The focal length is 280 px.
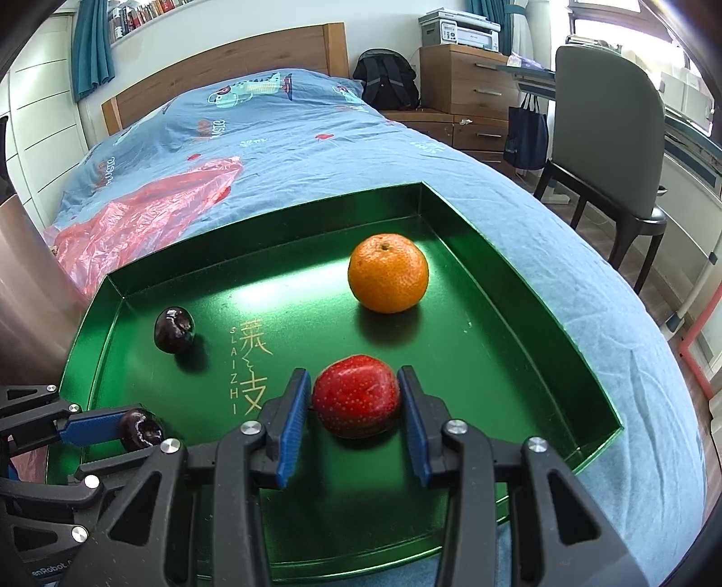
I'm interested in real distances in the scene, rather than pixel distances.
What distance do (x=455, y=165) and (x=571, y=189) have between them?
25.00 inches

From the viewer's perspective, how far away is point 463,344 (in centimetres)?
13.9

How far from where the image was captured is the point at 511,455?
6.4 cm

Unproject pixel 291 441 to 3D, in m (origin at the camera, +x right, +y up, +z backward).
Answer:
(-0.019, -0.044, -0.079)

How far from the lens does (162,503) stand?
0.042 metres

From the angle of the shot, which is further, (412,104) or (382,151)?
(412,104)

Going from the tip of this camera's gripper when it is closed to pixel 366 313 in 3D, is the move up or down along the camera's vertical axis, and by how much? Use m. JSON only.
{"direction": "up", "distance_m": 0.031}

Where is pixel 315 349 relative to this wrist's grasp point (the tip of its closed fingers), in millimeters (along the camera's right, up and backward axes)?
(-21, 12, -18)

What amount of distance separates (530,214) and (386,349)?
0.202 m

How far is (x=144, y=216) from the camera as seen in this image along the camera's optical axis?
30.4 centimetres

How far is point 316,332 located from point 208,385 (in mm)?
70

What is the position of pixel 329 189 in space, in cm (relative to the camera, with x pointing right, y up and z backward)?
(-2.5, 12.2, -27.9)

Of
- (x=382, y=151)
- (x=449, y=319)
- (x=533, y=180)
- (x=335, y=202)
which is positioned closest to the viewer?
(x=449, y=319)

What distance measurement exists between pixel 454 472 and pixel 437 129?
1545mm

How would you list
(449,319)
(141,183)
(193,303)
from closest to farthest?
(449,319) < (193,303) < (141,183)

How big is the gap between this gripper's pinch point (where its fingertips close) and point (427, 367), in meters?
0.036

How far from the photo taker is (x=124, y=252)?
212 mm

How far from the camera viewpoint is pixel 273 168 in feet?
1.219

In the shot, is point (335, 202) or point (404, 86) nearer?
point (335, 202)

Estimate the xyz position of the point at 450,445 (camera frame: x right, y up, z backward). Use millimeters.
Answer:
(29, -42, -71)

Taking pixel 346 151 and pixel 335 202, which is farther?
pixel 346 151

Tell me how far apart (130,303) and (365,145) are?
1.386 ft

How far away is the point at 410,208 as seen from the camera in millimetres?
221

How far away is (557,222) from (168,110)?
4.295 feet

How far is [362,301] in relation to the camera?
5.95 inches

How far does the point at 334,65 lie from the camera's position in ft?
3.674

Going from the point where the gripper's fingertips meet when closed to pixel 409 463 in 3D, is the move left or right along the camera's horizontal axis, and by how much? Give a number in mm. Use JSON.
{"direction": "right", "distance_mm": 23}
